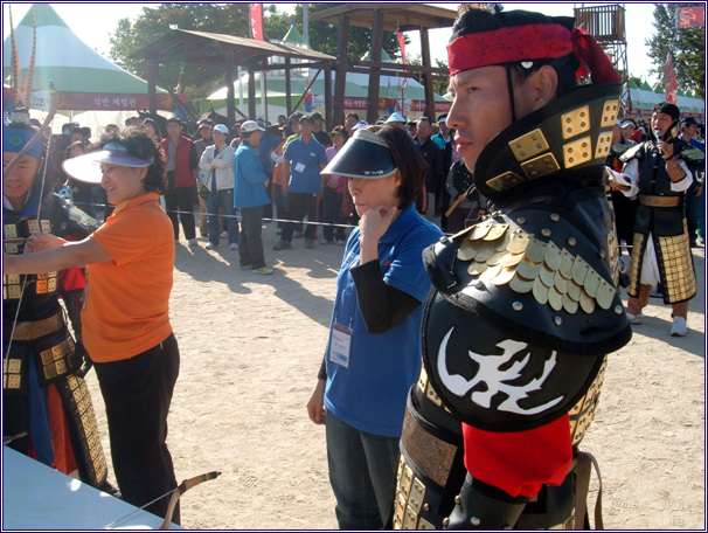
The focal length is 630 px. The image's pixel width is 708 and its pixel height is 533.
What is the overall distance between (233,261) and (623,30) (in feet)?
18.5

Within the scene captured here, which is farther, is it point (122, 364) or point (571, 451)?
point (122, 364)

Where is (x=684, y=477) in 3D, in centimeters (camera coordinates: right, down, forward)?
(177, 113, 336)

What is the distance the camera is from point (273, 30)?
3694cm

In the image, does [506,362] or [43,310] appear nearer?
[506,362]

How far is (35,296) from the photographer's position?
2.83 meters

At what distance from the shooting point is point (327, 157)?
966 centimetres

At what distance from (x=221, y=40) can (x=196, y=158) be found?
2.27 m

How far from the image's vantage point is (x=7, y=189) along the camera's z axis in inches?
111

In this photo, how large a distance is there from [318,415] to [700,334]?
15.4 ft

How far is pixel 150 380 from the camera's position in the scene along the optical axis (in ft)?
9.02

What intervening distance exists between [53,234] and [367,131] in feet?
5.66

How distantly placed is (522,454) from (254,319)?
526cm

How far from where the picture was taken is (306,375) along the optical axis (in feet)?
15.7

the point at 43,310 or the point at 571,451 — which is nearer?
the point at 571,451

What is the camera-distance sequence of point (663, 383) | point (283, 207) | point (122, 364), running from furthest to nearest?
point (283, 207), point (663, 383), point (122, 364)

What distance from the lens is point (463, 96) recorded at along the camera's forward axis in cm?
134

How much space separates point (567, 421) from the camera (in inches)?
48.8

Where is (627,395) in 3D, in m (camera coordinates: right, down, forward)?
(1.93, 0.91, 4.42)

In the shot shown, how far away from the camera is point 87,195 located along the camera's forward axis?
1019 cm

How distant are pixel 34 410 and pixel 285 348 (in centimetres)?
269

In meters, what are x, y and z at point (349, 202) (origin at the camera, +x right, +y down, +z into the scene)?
(-0.06, -0.89, 8.73)

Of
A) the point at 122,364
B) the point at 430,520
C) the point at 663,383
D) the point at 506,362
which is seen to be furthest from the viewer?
the point at 663,383
